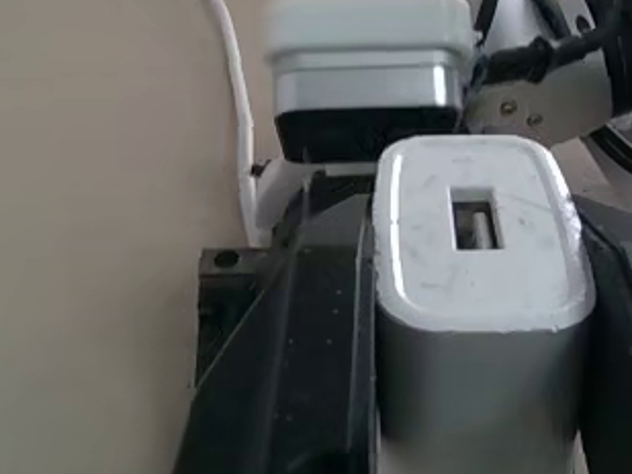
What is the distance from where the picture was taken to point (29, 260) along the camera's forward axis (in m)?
0.313

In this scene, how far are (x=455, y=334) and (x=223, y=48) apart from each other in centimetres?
41.6

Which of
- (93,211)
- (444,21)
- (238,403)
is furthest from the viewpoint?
(93,211)

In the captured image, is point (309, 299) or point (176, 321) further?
point (176, 321)

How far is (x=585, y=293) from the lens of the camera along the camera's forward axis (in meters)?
0.079

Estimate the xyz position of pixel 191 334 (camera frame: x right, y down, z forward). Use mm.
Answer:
(-41, 32, 279)

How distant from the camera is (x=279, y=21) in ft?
0.576

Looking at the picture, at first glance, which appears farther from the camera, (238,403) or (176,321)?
(176,321)

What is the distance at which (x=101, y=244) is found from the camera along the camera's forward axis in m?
0.320

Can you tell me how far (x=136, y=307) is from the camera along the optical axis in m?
0.290

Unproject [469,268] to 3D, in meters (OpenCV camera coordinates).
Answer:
(0.016, 0.003, 0.084)

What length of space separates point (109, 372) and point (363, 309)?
0.671 ft

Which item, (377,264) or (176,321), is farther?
(176,321)

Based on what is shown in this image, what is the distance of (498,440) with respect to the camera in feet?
0.280

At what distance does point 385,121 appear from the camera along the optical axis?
17.7cm

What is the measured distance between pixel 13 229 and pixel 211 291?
0.140 metres

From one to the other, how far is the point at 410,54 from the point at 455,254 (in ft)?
0.318

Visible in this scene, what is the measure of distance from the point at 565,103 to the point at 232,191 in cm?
14.6

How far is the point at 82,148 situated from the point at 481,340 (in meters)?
0.331

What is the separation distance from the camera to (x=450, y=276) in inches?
3.27

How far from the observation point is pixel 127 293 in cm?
29.6

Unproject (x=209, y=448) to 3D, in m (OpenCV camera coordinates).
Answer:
(-0.008, 0.016, 0.065)

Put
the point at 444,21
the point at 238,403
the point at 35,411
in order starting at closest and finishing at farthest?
1. the point at 238,403
2. the point at 444,21
3. the point at 35,411
